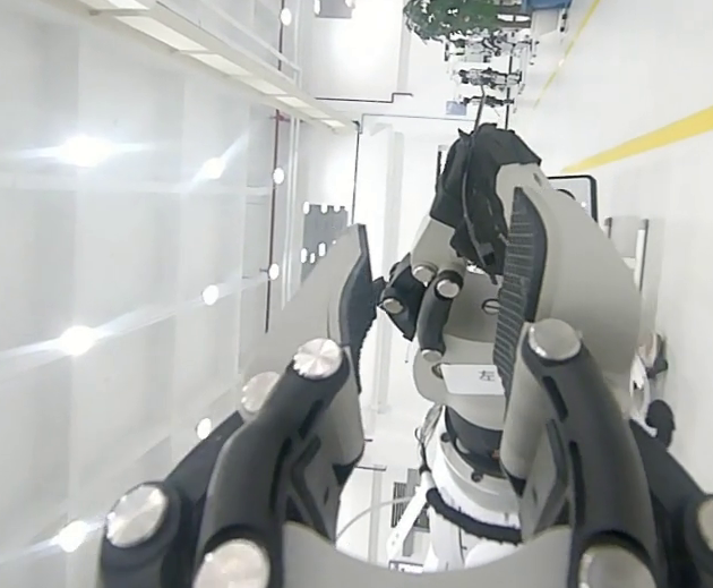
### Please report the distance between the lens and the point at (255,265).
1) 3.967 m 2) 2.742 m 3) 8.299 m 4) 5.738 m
3) 8.299 m

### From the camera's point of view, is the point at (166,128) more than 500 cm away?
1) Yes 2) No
1) Yes

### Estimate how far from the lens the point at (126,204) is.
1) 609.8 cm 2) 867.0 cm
1) 609.8 cm

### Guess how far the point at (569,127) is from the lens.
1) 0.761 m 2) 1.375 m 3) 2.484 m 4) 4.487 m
4) 4.487 m

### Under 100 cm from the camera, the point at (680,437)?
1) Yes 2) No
2) No

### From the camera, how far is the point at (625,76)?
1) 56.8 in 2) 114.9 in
2) 114.9 in

